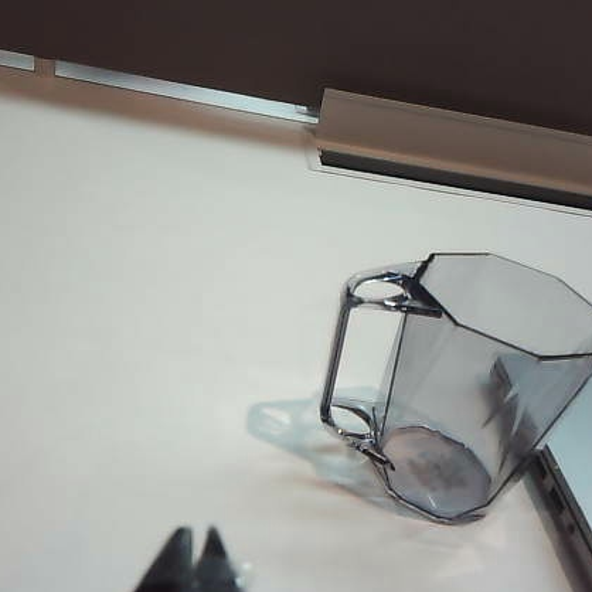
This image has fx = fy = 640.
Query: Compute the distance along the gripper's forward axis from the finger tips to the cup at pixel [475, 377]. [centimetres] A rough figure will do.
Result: 15
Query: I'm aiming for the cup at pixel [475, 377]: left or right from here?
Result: right
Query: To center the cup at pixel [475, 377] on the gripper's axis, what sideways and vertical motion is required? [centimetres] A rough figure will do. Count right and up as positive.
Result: [9, -8]
